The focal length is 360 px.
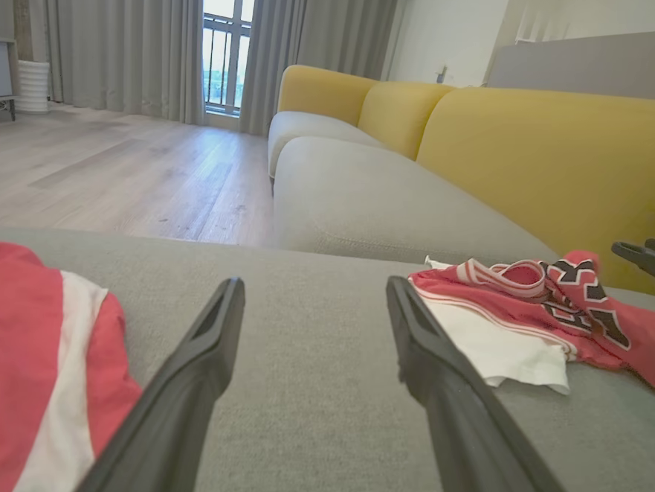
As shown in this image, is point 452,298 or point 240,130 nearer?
point 452,298

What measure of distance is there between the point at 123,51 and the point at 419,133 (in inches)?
112.22

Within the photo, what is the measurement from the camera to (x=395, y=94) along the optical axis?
2.029 meters

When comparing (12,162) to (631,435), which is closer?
(631,435)

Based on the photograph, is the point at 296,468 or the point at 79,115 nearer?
the point at 296,468

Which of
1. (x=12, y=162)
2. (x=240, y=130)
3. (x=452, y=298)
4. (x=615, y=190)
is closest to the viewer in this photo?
(x=452, y=298)

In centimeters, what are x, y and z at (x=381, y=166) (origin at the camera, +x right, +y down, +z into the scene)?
(16.7, -24.4, 113.6)

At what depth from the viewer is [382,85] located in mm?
2401

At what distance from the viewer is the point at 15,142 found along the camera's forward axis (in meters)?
1.828

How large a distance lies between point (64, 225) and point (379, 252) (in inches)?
42.15

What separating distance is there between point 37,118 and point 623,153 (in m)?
3.180

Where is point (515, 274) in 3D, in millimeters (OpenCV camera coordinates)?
(187, 28, 366)

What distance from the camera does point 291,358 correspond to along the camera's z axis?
0.252 metres

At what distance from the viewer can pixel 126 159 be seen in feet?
6.328

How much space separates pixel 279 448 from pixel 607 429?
0.229m

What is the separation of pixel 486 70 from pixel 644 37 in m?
0.787

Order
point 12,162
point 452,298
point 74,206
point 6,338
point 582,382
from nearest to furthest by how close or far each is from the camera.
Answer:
point 6,338
point 582,382
point 452,298
point 74,206
point 12,162

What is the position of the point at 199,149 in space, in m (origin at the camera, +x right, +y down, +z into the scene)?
(-0.870, -0.652, 2.462)

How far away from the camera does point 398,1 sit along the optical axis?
322.2cm

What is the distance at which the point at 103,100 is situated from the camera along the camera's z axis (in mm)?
3194

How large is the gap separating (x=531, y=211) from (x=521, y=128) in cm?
26.0

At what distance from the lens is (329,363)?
0.255 metres

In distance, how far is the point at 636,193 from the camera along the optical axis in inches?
26.88
